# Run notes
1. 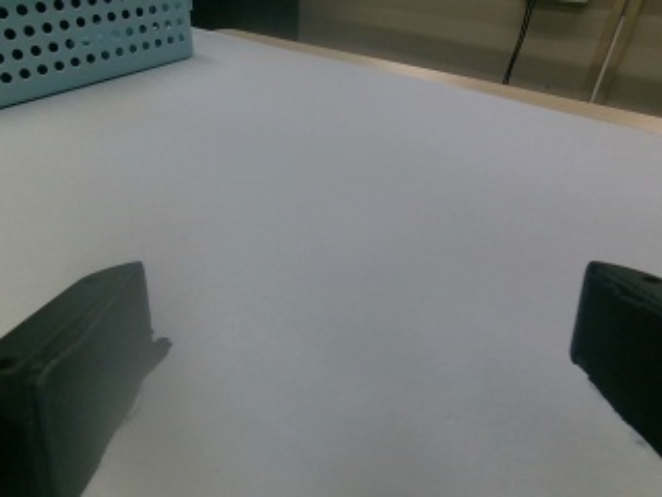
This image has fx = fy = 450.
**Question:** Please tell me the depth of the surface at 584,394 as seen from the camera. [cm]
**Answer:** 16.5 cm

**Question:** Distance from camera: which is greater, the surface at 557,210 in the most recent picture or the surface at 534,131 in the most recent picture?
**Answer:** the surface at 534,131 in the most recent picture

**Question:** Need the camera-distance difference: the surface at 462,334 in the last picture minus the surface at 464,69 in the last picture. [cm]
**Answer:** -128.9 cm

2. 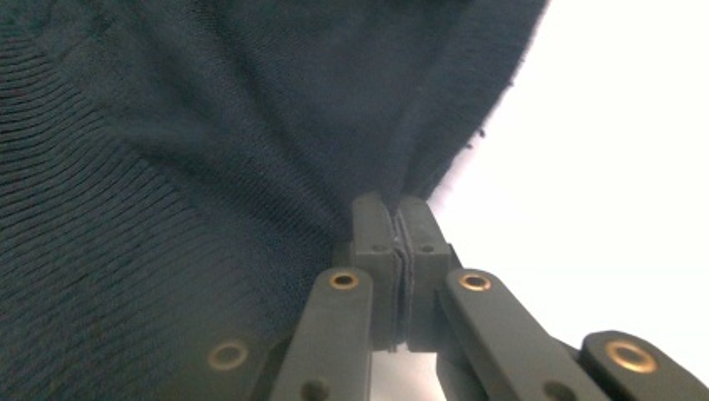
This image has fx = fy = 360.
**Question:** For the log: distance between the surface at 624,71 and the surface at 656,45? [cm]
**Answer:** 2.5 cm

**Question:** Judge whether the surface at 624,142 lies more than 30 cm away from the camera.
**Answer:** nope

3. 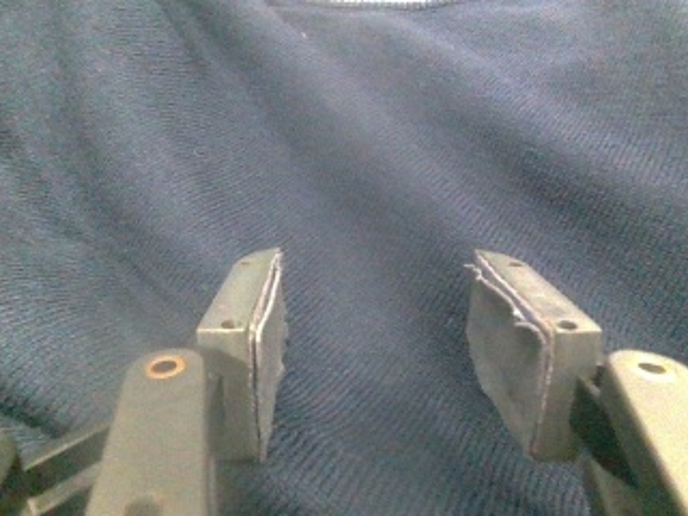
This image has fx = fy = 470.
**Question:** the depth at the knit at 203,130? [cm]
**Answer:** 16.2 cm

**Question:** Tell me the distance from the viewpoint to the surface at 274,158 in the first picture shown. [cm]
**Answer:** 31.0 cm

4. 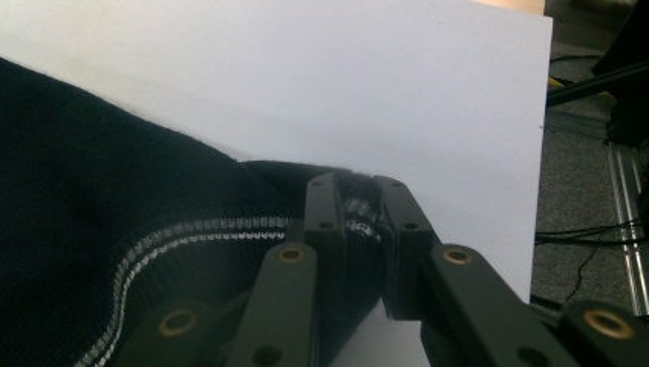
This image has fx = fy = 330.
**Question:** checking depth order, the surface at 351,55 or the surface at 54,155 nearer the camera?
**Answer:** the surface at 54,155

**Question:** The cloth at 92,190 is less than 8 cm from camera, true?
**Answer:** nope

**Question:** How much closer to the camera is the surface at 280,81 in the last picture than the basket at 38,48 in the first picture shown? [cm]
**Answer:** 16.6 cm

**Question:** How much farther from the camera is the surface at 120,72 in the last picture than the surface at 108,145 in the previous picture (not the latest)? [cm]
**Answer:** 5.4 cm

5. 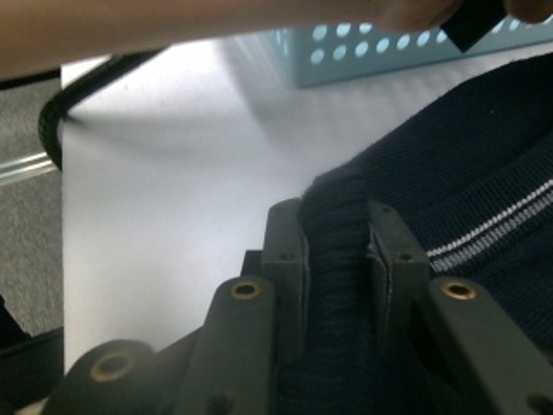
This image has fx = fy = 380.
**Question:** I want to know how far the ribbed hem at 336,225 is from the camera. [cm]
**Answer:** 9.5 cm

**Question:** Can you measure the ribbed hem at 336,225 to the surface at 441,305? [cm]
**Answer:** 3.5 cm

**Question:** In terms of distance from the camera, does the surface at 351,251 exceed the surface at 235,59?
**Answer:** nope

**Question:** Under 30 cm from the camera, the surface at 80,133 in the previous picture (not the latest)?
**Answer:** yep

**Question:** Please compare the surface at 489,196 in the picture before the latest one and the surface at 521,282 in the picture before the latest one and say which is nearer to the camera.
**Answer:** the surface at 521,282 in the picture before the latest one

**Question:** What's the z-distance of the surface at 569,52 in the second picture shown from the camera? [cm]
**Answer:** 18.2 cm

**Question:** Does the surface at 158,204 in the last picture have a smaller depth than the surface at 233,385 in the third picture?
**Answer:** nope

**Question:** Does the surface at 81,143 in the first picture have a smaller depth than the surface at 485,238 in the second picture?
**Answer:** nope

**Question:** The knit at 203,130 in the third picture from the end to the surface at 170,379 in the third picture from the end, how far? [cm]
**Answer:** 11.8 cm

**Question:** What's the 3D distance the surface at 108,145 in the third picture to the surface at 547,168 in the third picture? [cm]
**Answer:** 14.7 cm

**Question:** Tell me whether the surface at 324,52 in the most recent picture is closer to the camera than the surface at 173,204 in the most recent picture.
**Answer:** nope

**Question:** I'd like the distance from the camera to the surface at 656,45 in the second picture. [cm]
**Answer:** 18.2 cm

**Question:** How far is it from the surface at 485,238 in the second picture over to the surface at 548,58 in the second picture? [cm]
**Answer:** 10.2 cm

